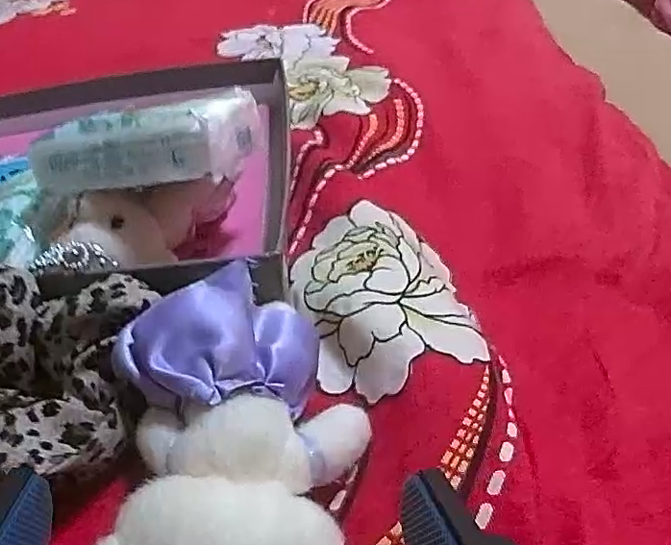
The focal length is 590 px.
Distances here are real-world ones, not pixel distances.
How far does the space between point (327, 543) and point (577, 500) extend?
0.072 meters

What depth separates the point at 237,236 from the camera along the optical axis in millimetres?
248

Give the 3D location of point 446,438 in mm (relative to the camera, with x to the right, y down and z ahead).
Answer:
(31, 44, 154)

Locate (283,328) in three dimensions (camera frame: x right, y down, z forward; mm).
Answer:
(-15, 16, 173)

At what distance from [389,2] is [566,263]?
16.51 inches

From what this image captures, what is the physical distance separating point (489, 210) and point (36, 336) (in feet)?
0.699

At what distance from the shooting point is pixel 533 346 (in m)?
0.213

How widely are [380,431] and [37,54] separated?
1.690 feet

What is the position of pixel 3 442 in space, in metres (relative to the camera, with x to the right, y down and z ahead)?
(-0.095, 0.049, 0.147)

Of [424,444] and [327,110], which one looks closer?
[424,444]

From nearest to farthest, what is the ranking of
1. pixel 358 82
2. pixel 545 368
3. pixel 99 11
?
pixel 545 368, pixel 358 82, pixel 99 11

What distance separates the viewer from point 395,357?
17.8cm

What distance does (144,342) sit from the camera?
15.6 centimetres

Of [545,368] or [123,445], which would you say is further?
[545,368]

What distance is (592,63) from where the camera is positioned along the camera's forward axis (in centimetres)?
50.1

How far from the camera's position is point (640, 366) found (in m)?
0.204

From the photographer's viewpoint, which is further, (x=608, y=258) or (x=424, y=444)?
(x=608, y=258)

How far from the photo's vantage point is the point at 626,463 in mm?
171

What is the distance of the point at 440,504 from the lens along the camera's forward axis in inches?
3.87

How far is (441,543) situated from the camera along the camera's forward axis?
9.2 centimetres

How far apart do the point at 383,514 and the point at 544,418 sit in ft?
0.215

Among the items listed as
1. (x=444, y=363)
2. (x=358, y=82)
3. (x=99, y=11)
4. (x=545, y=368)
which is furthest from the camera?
(x=99, y=11)

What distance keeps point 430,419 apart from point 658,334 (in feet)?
0.413
